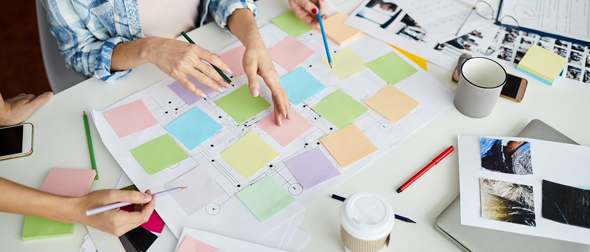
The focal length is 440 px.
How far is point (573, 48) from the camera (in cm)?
93.2
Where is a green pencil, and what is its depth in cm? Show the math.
Pixel: (90, 145)
Edges: (84, 111), (97, 179)
Size in pixels = √((97 - 84)² + (179 - 111)²) = 69 px
Actual size ≈ 12.6 cm
Depth = focal length · actual size / size in pixels = 440 · 12.6 / 69 = 80.3 cm
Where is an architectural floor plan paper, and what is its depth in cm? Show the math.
Pixel: (228, 178)
Edges: (130, 178), (443, 86)
Size in pixels = √((443 - 130)² + (178 - 86)²) = 326 px
Actual size ≈ 59.5 cm
Depth = focal length · actual size / size in pixels = 440 · 59.5 / 326 = 80.3 cm
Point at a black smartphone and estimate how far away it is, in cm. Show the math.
Pixel: (508, 88)
Edges: (452, 75), (525, 89)
Size in pixels = √((525 - 452)² + (89 - 75)²) = 74 px
Actual size ≈ 14.5 cm
Depth = focal length · actual size / size in pixels = 440 · 14.5 / 74 = 86.2 cm
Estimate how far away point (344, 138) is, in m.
0.795
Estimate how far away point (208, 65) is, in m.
0.852
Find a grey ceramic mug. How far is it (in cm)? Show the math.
Pixel: (478, 85)
Edges: (472, 117), (483, 58)
Size in pixels = √((483 - 472)² + (117 - 58)²) = 60 px
Actual size ≈ 11.1 cm
Depth = focal length · actual size / size in pixels = 440 · 11.1 / 60 = 81.4 cm
